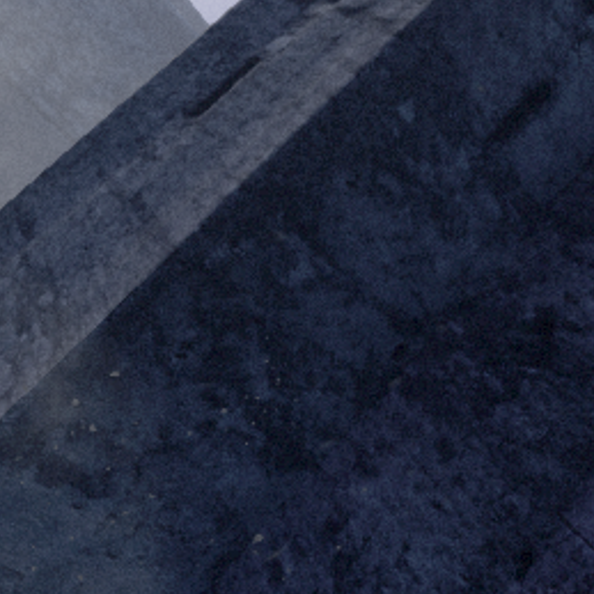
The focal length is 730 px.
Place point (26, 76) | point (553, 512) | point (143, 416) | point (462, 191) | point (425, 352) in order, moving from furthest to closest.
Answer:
1. point (26, 76)
2. point (425, 352)
3. point (462, 191)
4. point (143, 416)
5. point (553, 512)

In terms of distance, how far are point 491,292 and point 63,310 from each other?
356 centimetres

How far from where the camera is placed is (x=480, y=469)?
5.68 meters

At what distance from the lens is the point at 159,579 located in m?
6.41

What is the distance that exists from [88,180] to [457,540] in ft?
14.7

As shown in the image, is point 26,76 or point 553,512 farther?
point 26,76

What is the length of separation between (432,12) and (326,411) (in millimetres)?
3413

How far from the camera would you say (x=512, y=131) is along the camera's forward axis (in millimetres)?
6131

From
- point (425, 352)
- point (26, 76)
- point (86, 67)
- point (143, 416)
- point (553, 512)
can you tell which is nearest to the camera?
point (553, 512)

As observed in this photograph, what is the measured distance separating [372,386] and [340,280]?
1134mm

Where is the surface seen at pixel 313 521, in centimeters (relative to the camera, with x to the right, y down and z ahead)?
(18, 173, 639)

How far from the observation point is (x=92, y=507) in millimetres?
5856

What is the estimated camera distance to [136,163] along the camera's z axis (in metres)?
6.65

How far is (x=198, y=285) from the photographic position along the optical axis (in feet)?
17.9

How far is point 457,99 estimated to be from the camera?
5.74 meters

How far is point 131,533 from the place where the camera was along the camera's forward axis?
611 cm

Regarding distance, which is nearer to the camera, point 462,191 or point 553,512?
point 553,512

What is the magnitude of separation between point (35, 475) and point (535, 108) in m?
4.81

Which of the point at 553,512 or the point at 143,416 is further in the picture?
the point at 143,416

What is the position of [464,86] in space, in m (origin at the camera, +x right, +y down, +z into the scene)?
(1.38, -1.75, 5.71)

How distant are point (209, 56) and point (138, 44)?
72.6 feet

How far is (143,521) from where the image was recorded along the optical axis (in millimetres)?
6111

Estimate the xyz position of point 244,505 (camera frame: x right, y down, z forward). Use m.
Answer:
(-0.38, 1.62, 6.50)
